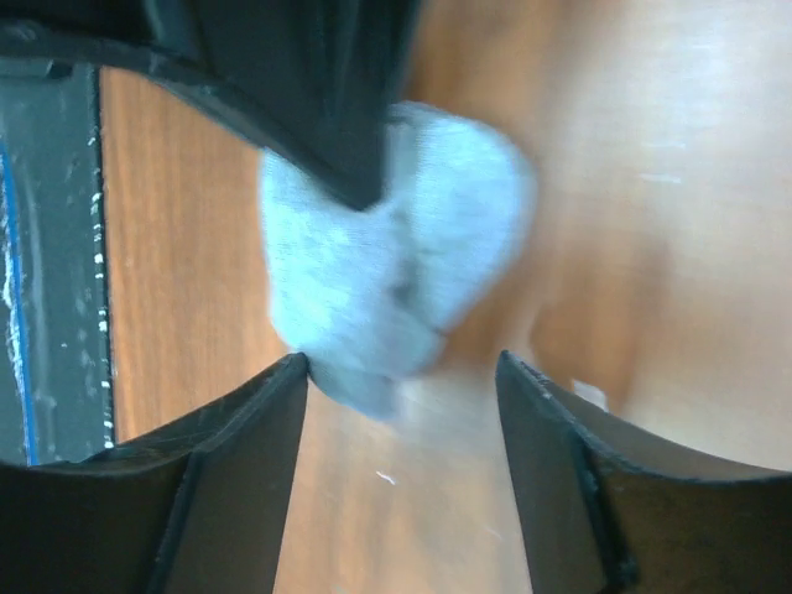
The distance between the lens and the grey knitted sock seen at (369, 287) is 14cm.
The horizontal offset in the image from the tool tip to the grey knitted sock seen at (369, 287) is 1cm left.
